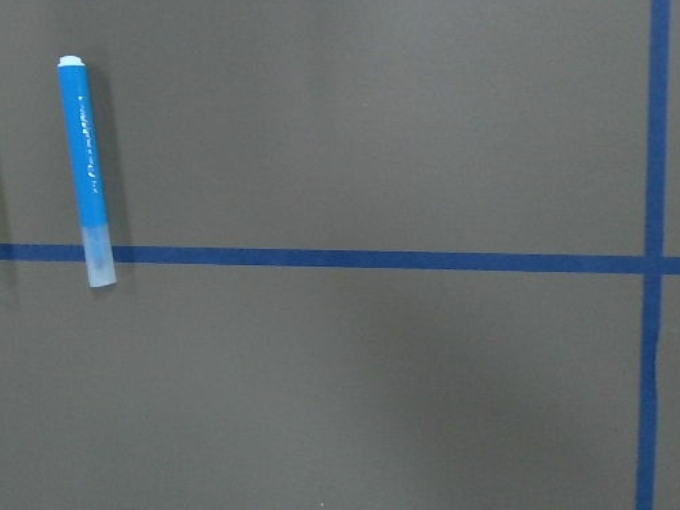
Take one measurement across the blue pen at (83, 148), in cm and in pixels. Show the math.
Physical span ~ 13.3 cm
Endpoints: (70, 56), (102, 284)
Span in the image = sqrt((102 - 70)**2 + (284 - 56)**2) = 230 px
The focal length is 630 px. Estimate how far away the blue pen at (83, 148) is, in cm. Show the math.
Distance = focal length * physical span / span in the image = 630 * 13.3 / 230 = 36.4 cm
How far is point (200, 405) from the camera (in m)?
0.378
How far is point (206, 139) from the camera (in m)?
0.368
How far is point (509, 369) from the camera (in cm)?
36.2
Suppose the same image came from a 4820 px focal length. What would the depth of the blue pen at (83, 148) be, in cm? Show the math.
Distance = focal length * physical span / span in the image = 4820 * 13.3 / 230 = 278.7 cm
